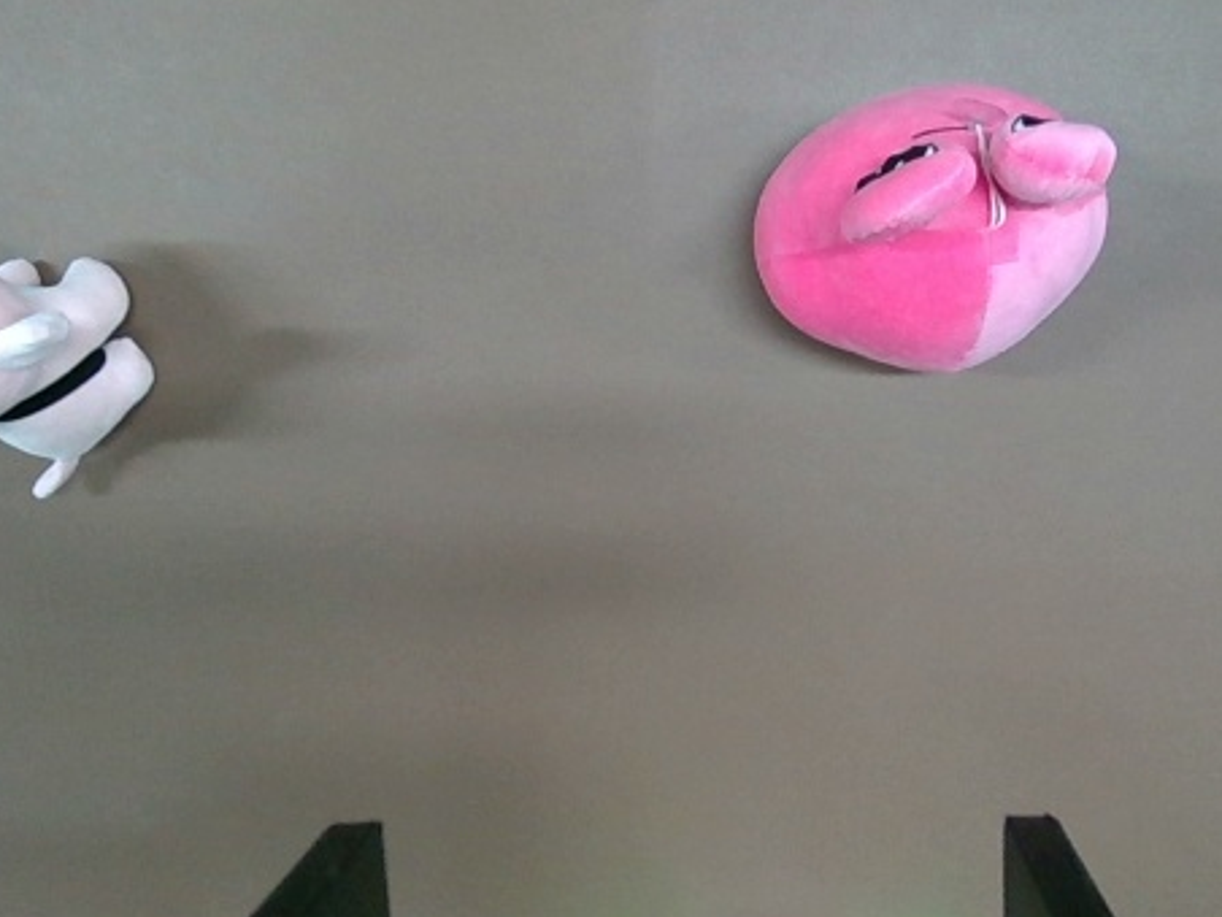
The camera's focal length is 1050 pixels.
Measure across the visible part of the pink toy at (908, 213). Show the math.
Actual span ≈ 17.3 cm
Edge pixels: (776, 170), (1086, 273)
Span in the image = √((1086 − 776)² + (273 − 170)²) = 327 px
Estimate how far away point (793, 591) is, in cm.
68.4
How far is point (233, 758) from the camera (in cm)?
71.0
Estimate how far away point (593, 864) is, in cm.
72.7
